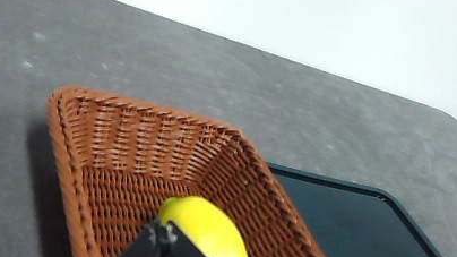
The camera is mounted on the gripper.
Operator: How much space is there between your fingertips and the basket seen at x=132, y=156? Reply in plain English.
Robot: roughly 311 millimetres
Operator: What's the left-right and up-down distance between where the gripper is pointing and the yellow lemon seen at x=209, y=239? Reply in plain English.
Robot: It needs 31 millimetres right and 109 millimetres down.
Operator: For this image, determine the depth of the yellow lemon seen at x=209, y=239. Reply in plain English.
Robot: Roughly 334 millimetres.
